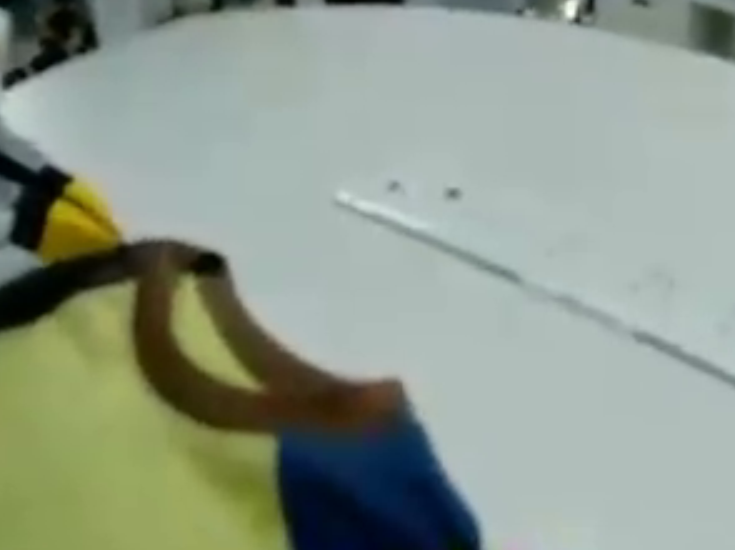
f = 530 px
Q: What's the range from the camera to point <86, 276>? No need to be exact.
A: 10 inches
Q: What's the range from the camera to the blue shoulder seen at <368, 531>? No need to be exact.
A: 5 inches
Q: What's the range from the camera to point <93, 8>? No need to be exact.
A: 179 inches
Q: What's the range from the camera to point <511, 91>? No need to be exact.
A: 17 inches
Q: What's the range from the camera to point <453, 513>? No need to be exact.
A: 5 inches
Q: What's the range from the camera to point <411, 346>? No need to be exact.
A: 8 inches
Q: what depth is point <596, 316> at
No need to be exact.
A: 8 inches
